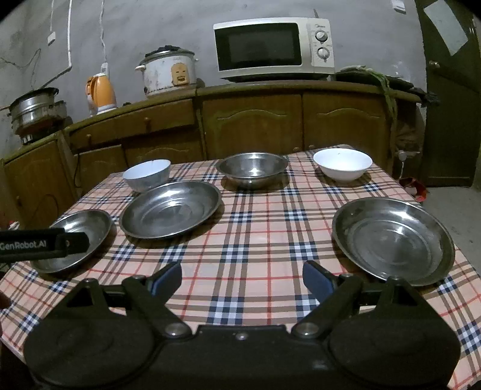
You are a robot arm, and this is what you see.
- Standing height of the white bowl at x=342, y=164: 1.7 in
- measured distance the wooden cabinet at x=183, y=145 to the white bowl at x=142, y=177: 16.6 in
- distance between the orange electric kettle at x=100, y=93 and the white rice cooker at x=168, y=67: 15.3 in
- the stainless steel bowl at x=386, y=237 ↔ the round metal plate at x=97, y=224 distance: 21.9 in
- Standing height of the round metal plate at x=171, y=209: 0.9 in
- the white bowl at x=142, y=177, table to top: 2.6 in
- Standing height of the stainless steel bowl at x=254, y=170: 1.6 in
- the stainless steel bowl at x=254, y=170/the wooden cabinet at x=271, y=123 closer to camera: the stainless steel bowl
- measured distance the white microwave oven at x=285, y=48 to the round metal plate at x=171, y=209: 28.4 in
